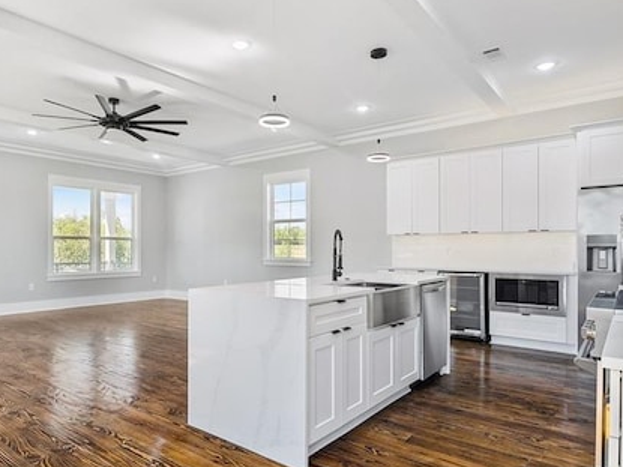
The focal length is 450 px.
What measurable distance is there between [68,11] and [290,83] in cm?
235

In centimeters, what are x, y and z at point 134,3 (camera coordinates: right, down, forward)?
(-130, -167, 321)

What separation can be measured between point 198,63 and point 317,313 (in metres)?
3.07

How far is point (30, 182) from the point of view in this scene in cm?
732

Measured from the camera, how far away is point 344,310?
8.61ft

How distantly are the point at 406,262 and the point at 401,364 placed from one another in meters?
3.35

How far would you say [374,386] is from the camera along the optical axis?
2.97 metres

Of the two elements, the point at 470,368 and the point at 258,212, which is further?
the point at 258,212

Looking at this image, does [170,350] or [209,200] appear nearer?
[170,350]

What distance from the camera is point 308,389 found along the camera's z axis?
229 cm

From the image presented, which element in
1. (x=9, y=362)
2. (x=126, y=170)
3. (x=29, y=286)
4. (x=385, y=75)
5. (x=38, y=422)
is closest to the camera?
(x=38, y=422)

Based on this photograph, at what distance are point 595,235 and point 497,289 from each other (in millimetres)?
1122

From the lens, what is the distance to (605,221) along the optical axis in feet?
15.9

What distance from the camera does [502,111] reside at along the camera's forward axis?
19.0 feet

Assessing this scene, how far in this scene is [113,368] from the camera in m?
3.97

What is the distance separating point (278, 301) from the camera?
2370 mm

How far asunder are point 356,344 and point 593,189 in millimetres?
3508

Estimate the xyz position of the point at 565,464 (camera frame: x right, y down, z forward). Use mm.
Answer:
(1324, 1229, 2516)

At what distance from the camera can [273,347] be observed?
2384 millimetres

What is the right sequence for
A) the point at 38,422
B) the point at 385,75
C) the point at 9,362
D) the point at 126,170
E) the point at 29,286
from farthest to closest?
the point at 126,170, the point at 29,286, the point at 385,75, the point at 9,362, the point at 38,422

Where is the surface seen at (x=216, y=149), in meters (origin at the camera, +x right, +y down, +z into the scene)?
(-1.76, -1.53, 8.14)

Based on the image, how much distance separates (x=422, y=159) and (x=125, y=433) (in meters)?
4.95

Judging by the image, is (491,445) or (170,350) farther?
(170,350)
